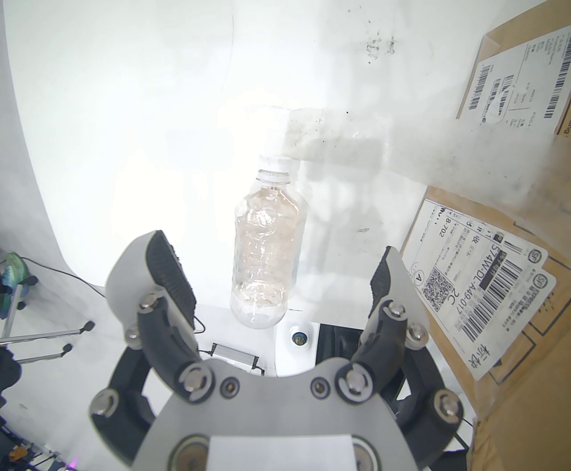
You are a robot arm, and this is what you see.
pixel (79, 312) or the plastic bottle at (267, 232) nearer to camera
the plastic bottle at (267, 232)
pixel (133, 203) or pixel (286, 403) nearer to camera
pixel (286, 403)
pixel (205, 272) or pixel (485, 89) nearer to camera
pixel (485, 89)
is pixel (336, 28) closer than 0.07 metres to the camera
no
